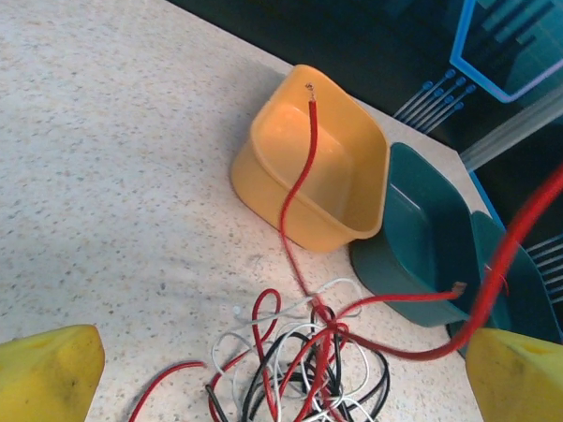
Question: How far off is the teal bowl located at column 419, row 242 from whoever took this picture?
Answer: Around 526 millimetres

Question: Depth check: is point column 115, row 383 in front of the yellow bowl located at column 353, row 191 from the camera's point of view? Reply YES or NO.
Answer: YES

Question: Could you check if point column 289, row 103 is closer to the camera than 790 millimetres? Reply YES or NO.
Answer: YES

Question: Assess if point column 394, row 283 is at a larger distance from the camera than point column 323, row 184. Reply YES or NO.
Answer: NO

Question: depth from camera for point column 270, row 117
Answer: Around 463 millimetres

Question: Estimate the distance from the camera to point column 53, row 245.
Answer: Around 242 millimetres

Question: Point column 209, row 303 is how far from the camera?
Answer: Around 287 millimetres

Question: Please give distance of the teal bowl located at column 419, row 242 from the yellow bowl located at column 353, row 191.
Answer: Around 139 millimetres

